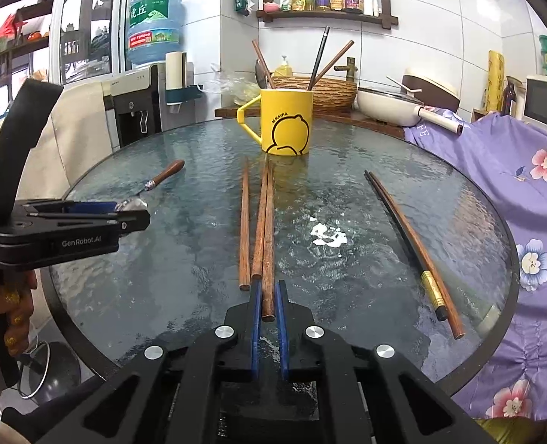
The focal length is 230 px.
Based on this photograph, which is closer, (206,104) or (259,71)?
(259,71)

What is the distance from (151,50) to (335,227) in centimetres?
109.2

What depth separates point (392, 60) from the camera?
0.88m

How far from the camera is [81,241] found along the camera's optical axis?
0.09 metres

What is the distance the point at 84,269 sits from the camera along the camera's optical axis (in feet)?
0.46

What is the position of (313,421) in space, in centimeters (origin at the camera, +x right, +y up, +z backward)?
(1.9, -8.9, -7.3)

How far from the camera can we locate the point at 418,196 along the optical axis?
25.8cm

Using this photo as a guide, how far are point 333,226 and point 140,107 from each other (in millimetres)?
1012

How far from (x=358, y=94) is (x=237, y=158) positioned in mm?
723

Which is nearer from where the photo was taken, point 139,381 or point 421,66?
point 139,381

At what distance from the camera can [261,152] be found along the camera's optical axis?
1.216ft

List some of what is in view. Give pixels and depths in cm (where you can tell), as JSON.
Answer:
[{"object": "woven basket", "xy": [326, 86], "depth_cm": 77.0}, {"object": "brown chopstick", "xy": [421, 248], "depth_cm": 16.5}, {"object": "white pan", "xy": [390, 102], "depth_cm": 67.4}, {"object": "water dispenser", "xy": [136, 98]}, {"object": "purple flowered cloth", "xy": [521, 195]}, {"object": "mug", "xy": [286, 122], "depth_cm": 32.3}]

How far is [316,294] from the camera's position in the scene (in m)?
0.14

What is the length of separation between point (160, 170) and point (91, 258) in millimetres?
195

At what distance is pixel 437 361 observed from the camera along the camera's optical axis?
90 millimetres

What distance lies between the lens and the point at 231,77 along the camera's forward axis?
928mm

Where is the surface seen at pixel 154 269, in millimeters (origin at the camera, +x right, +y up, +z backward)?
(-86, -34, -150)

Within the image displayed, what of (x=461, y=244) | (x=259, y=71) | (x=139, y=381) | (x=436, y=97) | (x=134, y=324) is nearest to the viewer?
(x=139, y=381)
